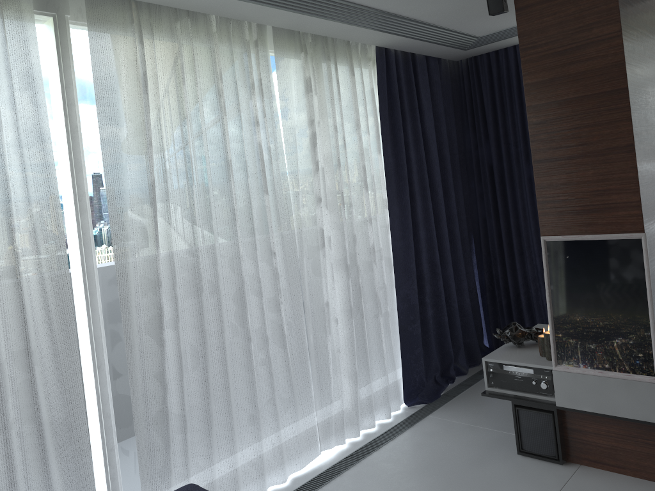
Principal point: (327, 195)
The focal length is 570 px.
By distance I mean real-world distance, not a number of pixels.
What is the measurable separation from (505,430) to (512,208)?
69.9 inches

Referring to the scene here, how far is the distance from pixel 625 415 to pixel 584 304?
0.55m

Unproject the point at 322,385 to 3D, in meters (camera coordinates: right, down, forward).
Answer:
(-0.03, 1.14, 3.39)

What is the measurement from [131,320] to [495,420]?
238 centimetres

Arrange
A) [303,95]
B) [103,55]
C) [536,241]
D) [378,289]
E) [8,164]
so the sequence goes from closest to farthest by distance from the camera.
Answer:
[8,164], [103,55], [303,95], [378,289], [536,241]

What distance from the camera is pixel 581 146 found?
2826mm

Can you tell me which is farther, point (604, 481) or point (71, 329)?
point (604, 481)

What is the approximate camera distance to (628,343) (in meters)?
2.72

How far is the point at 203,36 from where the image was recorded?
9.70 feet

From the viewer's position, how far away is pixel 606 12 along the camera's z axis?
8.86 ft

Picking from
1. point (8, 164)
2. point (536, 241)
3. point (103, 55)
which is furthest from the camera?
point (536, 241)

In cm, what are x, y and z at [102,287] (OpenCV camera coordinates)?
(-107, 44, 268)

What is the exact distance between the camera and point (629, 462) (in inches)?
110

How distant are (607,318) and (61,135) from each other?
273cm

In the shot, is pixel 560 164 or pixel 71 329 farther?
pixel 560 164

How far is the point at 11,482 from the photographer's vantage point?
2169 mm

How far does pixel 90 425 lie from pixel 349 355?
1.59 metres

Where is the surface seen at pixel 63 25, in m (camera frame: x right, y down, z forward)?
(-1.19, -0.77, 2.55)

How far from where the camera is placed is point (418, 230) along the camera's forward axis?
4.21 m

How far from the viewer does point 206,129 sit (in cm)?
297

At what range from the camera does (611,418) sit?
109 inches

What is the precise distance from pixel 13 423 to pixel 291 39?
96.1 inches

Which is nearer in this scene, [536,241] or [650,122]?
[650,122]
